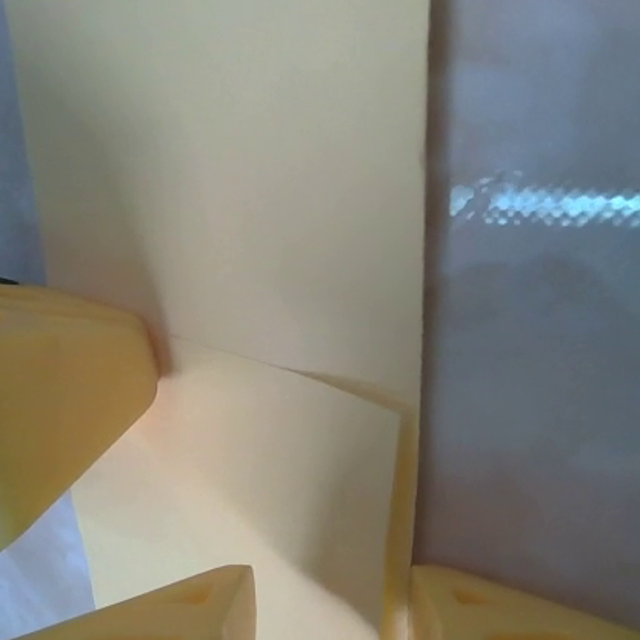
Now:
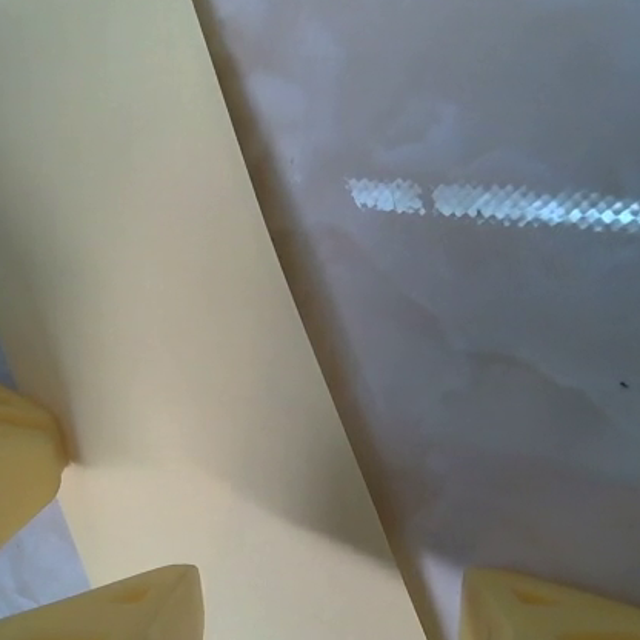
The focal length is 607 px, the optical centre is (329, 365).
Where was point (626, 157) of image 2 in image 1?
out of view
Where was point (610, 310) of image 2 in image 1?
out of view
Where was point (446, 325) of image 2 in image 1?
out of view
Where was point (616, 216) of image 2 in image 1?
out of view
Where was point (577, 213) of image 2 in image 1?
out of view
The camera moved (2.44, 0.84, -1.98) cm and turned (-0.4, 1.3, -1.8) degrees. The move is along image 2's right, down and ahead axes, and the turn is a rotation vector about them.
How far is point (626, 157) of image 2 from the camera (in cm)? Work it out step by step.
Same point in image 1: out of view, so can't triangulate
Depth ≈ 6.7 cm
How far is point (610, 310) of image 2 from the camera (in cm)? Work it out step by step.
Same point in image 1: out of view, so can't triangulate
Depth ≈ 7.2 cm
